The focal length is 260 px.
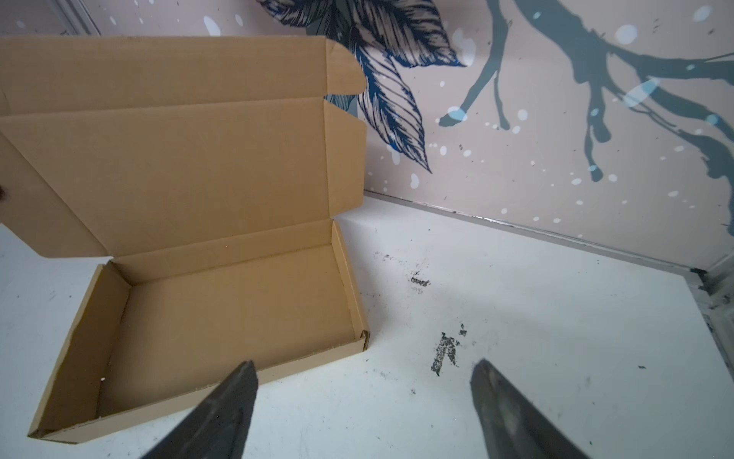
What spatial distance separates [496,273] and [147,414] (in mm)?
431

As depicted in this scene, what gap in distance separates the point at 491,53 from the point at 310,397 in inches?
17.42

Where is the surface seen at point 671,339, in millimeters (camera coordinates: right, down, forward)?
(357, 124, 300)

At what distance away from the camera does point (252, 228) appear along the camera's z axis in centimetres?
33.3

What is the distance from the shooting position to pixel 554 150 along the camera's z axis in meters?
0.367

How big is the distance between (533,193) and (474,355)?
0.869 feet

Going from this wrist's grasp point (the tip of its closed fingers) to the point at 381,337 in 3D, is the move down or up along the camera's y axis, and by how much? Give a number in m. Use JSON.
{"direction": "down", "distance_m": 0.077}

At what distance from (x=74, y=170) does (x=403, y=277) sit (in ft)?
1.204

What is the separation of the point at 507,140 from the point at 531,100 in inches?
2.23

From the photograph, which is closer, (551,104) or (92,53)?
(92,53)

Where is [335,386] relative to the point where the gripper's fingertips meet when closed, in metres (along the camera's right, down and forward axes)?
(-0.033, 0.114, 0.187)

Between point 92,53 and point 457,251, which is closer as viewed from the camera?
point 92,53

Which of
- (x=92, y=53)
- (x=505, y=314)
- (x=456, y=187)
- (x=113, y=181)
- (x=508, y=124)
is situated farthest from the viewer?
(x=456, y=187)

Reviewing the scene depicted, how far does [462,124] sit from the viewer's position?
40.0cm

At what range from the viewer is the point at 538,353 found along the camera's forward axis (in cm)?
29.5

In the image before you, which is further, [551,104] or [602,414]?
[551,104]

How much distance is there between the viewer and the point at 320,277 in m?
0.360

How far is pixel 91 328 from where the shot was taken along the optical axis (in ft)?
0.896

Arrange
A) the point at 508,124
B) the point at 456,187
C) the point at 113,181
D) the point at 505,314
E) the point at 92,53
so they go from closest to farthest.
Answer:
the point at 92,53, the point at 113,181, the point at 505,314, the point at 508,124, the point at 456,187

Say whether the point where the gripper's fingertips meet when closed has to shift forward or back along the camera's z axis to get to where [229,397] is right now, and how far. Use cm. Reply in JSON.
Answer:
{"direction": "back", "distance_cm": 1.8}

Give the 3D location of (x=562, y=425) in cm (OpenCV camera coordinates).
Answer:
(19.2, 18.2, 25.1)

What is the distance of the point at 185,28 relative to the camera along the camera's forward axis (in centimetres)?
49.1

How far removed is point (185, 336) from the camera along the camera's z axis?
1.008 ft

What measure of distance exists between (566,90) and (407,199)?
0.276 metres

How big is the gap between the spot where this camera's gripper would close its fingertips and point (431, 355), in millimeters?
237

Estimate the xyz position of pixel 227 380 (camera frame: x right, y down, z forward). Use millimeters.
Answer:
(-43, 45, 80)

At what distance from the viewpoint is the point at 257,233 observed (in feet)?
1.122
